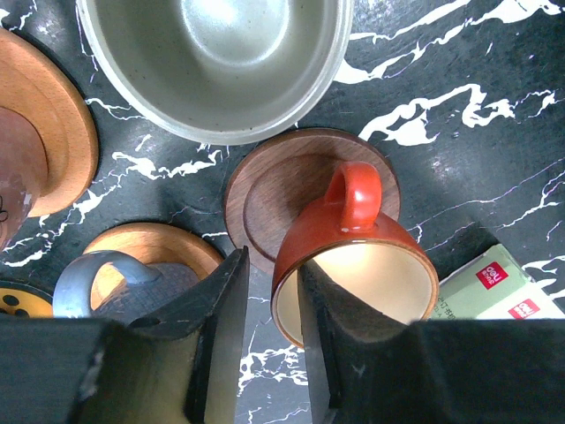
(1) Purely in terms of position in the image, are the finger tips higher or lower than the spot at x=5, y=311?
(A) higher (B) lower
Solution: (A) higher
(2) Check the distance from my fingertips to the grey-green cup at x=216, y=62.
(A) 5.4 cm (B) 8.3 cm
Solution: (B) 8.3 cm
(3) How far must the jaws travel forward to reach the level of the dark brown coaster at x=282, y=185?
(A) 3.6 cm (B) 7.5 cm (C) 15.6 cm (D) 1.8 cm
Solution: (A) 3.6 cm
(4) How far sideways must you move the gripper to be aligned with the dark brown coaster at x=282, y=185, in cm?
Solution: Right: 0.5 cm.
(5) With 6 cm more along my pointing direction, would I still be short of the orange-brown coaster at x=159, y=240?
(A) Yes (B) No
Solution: (B) No
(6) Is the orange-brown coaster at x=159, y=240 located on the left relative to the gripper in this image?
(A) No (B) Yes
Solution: (B) Yes
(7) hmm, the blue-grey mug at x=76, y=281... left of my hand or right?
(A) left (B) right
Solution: (A) left
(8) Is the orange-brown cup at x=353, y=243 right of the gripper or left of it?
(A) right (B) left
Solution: (A) right
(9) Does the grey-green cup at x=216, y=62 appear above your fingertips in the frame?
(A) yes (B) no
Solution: (A) yes
